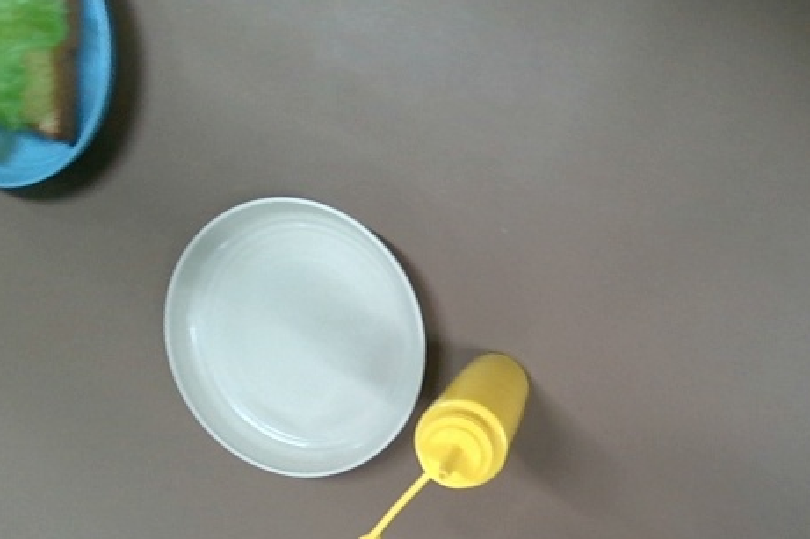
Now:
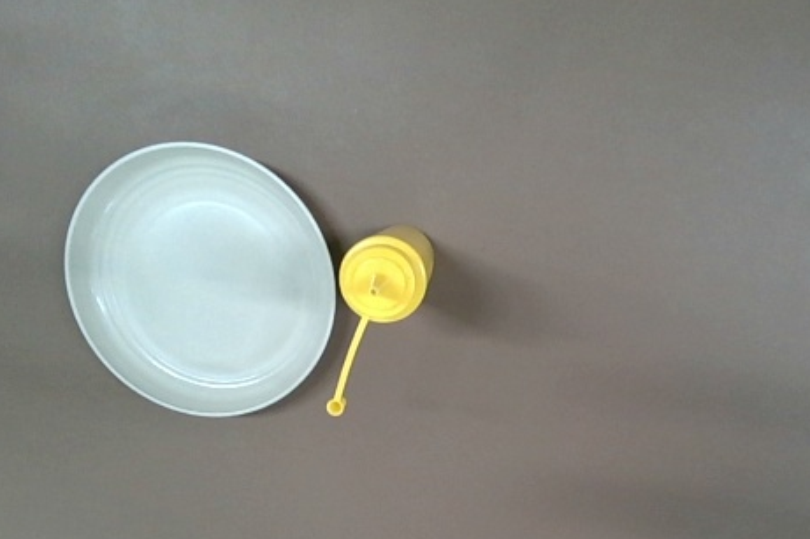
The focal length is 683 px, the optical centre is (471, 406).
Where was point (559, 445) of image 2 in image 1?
out of view
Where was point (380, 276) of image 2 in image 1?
[457, 449]
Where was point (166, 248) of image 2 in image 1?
[273, 290]
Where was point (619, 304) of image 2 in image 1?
[695, 513]
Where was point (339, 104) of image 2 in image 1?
[490, 218]
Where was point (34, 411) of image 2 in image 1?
[100, 386]
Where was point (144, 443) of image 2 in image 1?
[187, 455]
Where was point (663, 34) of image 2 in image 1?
out of view
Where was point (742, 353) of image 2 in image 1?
out of view
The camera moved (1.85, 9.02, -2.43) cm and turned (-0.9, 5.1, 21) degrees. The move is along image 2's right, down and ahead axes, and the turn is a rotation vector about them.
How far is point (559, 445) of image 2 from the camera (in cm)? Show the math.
In image 1: out of view, so can't triangulate
Estimated depth ≈ 54.4 cm
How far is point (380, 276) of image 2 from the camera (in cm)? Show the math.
In image 1: (457, 449)
Lens distortion: small
With the camera's turn undone = (457, 449) rotated by (0.9, -5.1, -21) degrees = (412, 452)
Disparity in y = 452 − 276 = 176 px
Pixels from centre = 452 − 406 = 46 px
Depth = (focal length × move down − pixels from centre × move ahead) / disparity = (683 × 9.02 − 46 × (-2.43)) / 176 = (6160.66 − (-111.78)) / 176 = 6272.44 / 176 = 35.6 cm
